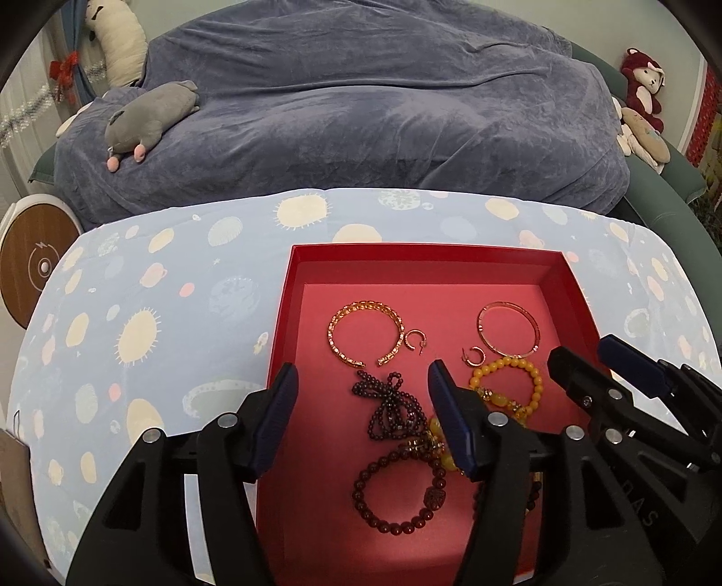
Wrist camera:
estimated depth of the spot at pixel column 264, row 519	106 mm.
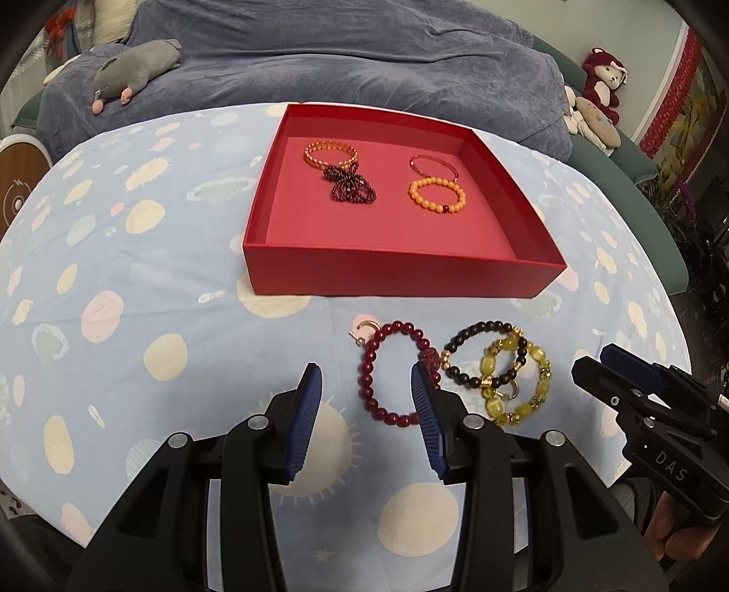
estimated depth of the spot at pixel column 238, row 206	224 mm.
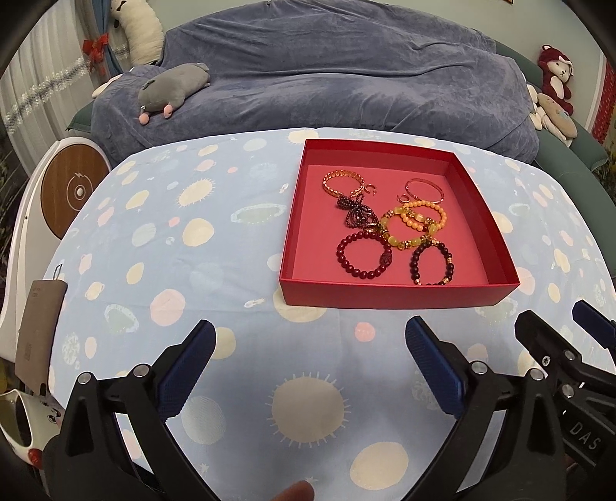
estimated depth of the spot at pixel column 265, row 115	763 mm.
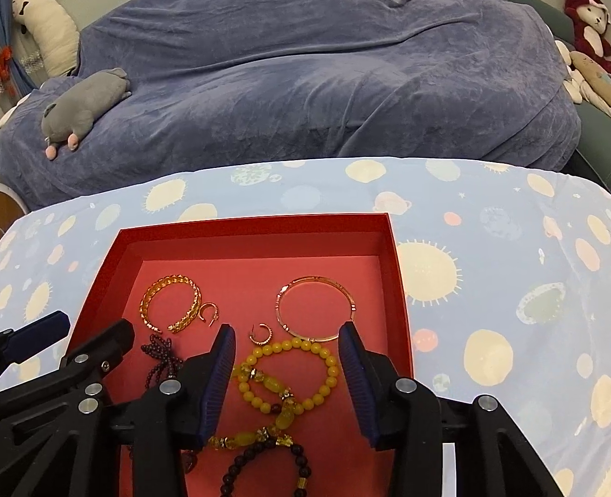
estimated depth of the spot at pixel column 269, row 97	663 mm.
